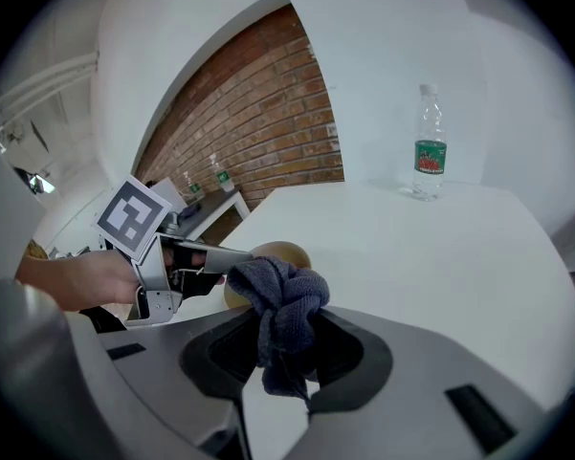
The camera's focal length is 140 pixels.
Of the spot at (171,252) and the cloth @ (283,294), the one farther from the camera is the spot at (171,252).
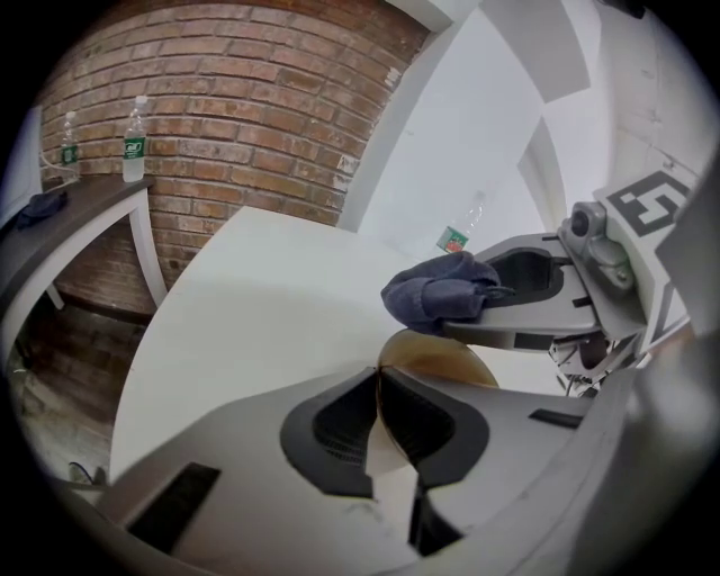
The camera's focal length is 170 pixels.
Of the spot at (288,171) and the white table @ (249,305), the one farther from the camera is the spot at (288,171).
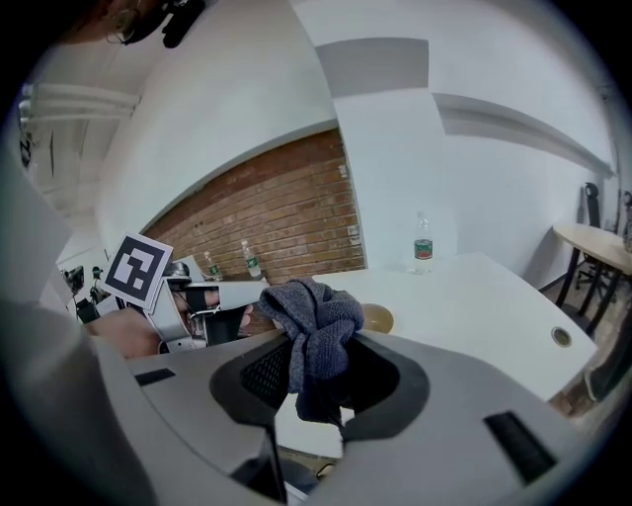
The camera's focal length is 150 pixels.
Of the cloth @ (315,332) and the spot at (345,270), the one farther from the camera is the spot at (345,270).
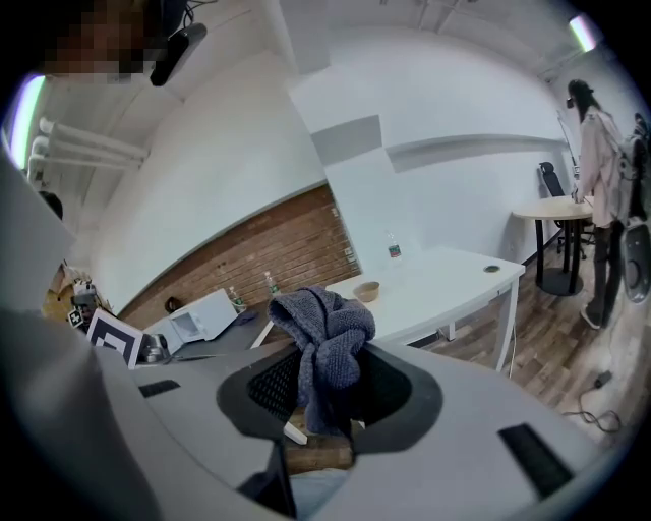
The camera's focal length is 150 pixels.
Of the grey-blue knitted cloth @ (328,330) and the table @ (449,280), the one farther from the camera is the table.
